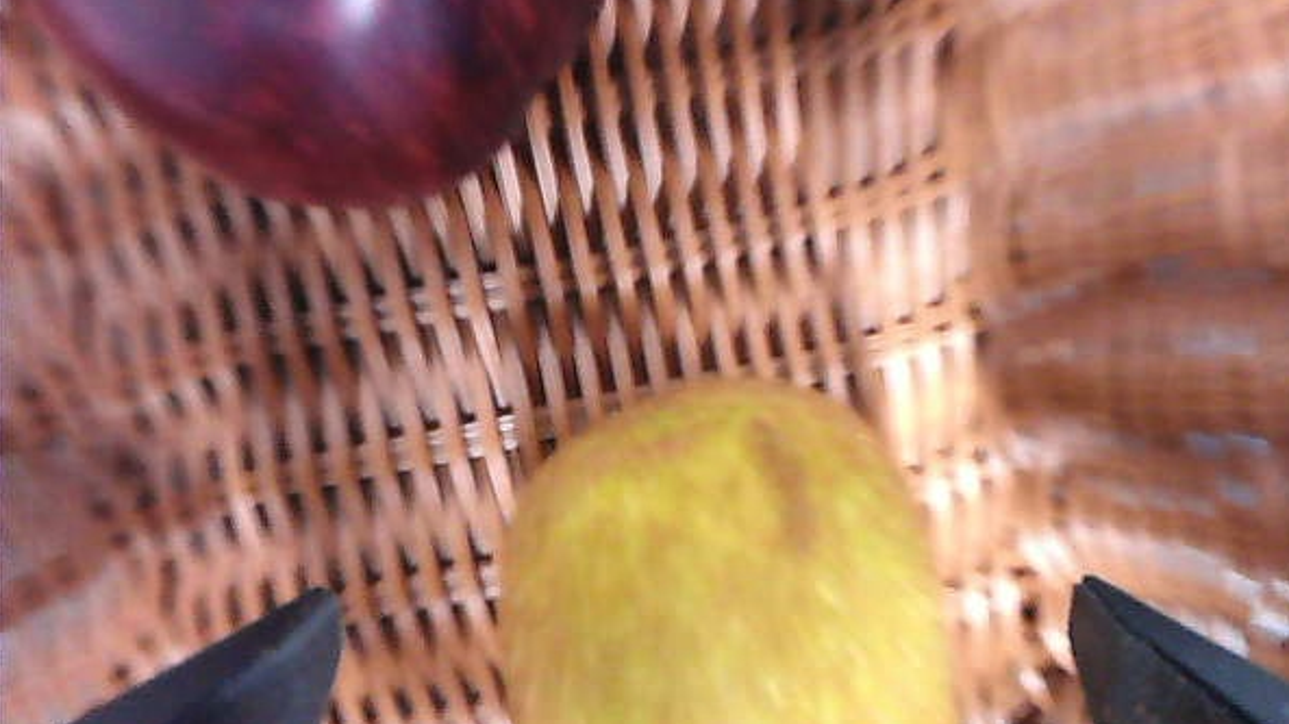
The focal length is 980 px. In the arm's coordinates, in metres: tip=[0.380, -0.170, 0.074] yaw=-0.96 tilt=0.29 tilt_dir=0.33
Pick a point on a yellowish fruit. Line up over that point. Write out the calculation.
Yellowish fruit: at (724, 644)
Where the gripper would land: (717, 609)
Error right in the picture ≈ -0.001 m
Error up in the picture ≈ 0.001 m
Picture right, in the arm's axes = (cos(yaw), sin(yaw)) = (cos(-0.96), sin(-0.96)) = (0.574, -0.819)
Picture up, in the arm's axes = (-sin(yaw), cos(yaw)) = (0.819, 0.574)
Move = error right · picture right + error up · picture up = -0.001 · (0.574, -0.819) + 0.001 · (0.819, 0.574) = (0.000, 0.001) m
New position = tip + move = (0.380, -0.170) + (0.000, 0.001) = (0.380, -0.169) m
Distance to move = √(0.000² + 0.001²) = 0.001 m
Lined up before the move (within 0.02 m)? 0.001 < 0.02, so yes
